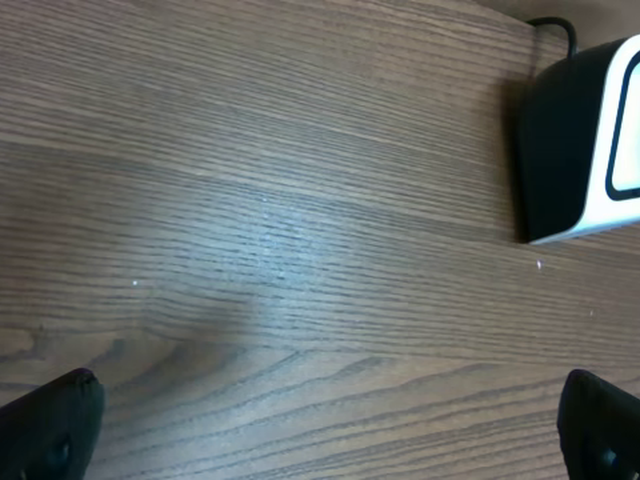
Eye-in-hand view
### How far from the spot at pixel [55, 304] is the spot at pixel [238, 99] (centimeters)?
They're about 14.2 centimeters apart.

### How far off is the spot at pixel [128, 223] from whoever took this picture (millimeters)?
It's about 221 millimeters away.

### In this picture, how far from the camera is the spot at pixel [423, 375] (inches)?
Roughly 10.9 inches from the viewpoint.

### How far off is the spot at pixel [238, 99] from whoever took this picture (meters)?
It's about 0.245 meters away.

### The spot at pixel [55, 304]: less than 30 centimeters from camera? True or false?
true

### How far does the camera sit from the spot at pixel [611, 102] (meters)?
The camera is 0.234 meters from the spot at pixel [611, 102].

